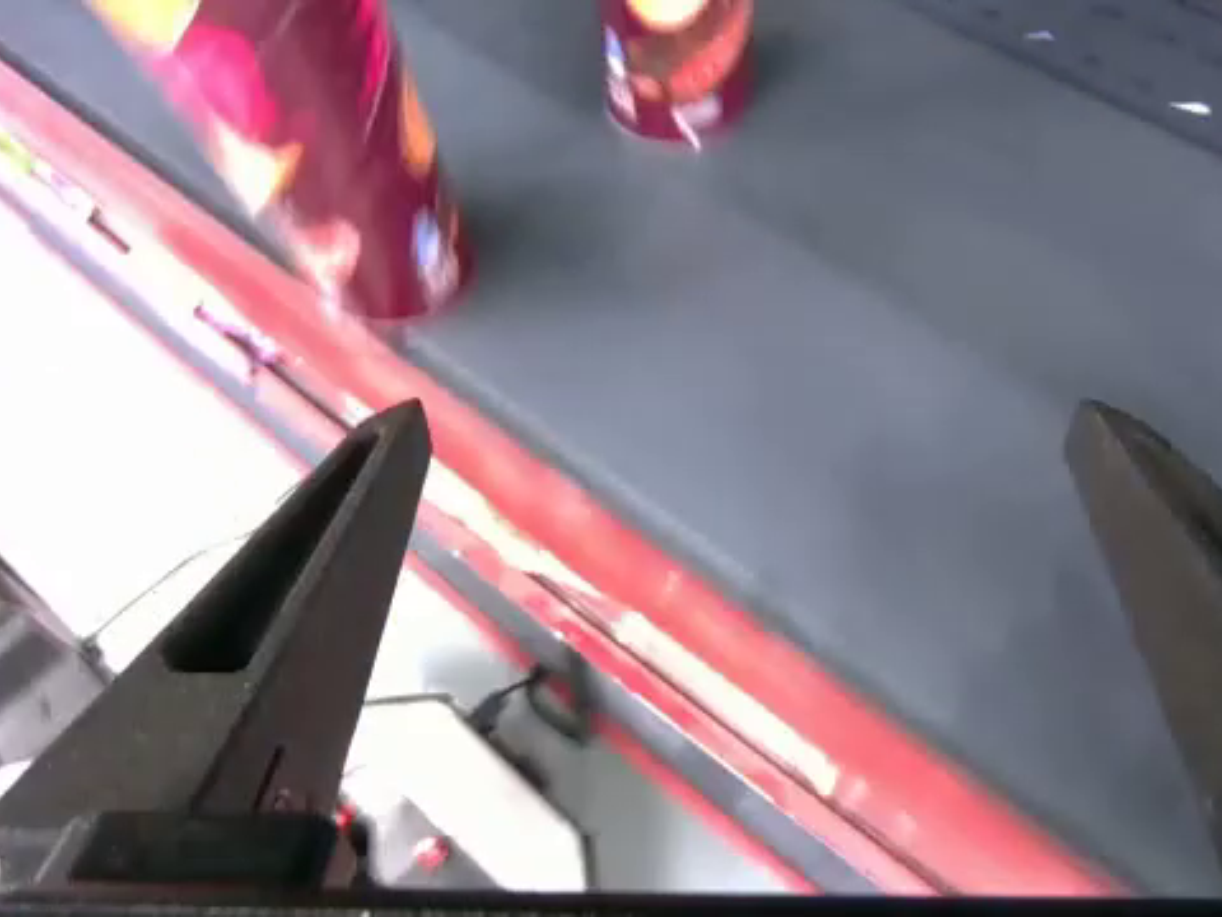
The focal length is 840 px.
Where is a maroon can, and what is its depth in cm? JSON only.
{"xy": [673, 39], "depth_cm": 33.5}
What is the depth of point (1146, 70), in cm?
37.2
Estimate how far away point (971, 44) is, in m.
0.42
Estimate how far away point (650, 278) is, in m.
0.35
